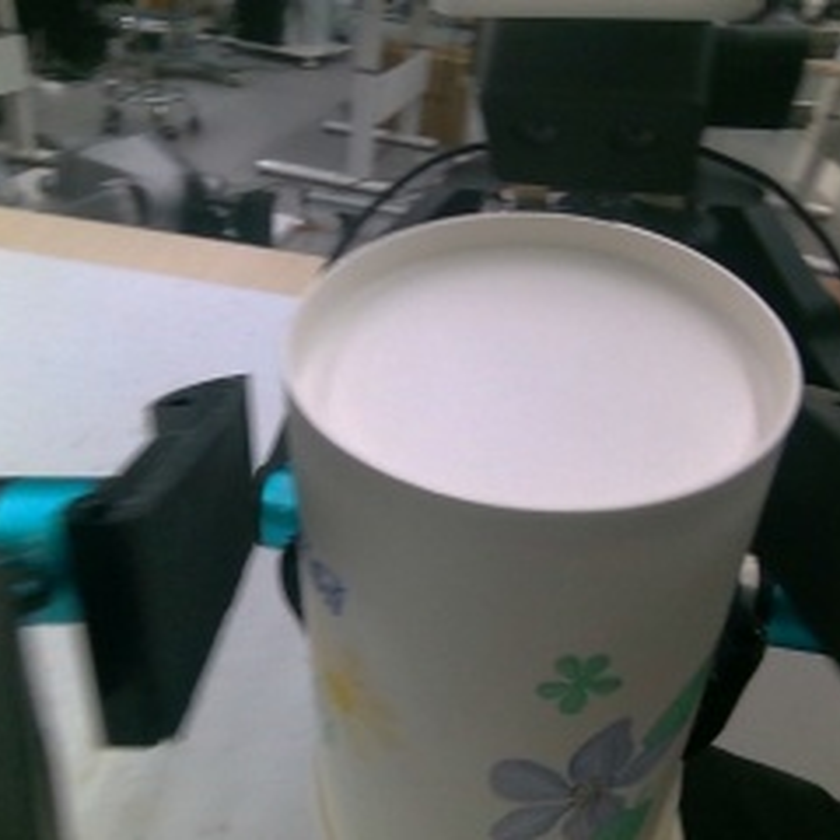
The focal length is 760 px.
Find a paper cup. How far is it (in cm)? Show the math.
Position in the image: (544, 376)
Edge pixels: (306, 526), (750, 526)
Size in pixels = 750 - 306 = 444 px
Real size ≈ 4.5 cm
Distance = focal length * real size / size in pixels = 760 * 4.5 / 444 = 7.7 cm
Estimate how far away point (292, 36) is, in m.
4.73
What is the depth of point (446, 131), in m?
3.31
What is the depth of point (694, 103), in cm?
13.3
